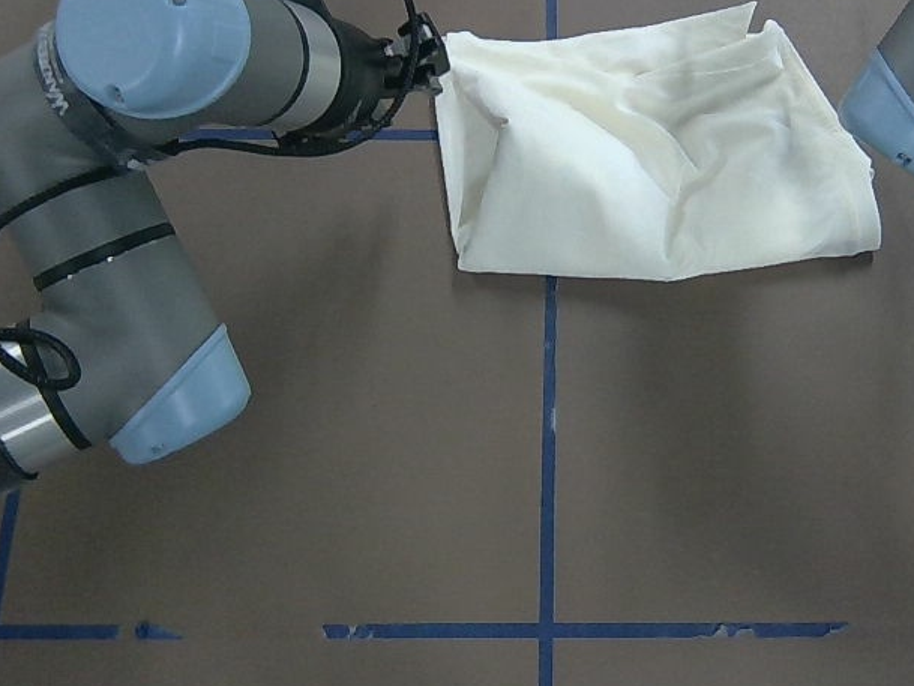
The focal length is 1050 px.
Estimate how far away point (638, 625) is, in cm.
76.0
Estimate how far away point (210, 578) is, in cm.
76.5
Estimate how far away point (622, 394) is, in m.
0.82
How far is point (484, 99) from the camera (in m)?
0.90
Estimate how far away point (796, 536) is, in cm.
78.7
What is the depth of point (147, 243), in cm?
54.7
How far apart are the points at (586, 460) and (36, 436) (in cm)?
39.6
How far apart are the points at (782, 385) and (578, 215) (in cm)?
20.9
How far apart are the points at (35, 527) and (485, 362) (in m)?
0.35
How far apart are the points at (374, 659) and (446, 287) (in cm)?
28.5
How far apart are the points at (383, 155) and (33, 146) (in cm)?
38.7
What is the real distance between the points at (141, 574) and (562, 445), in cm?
32.1
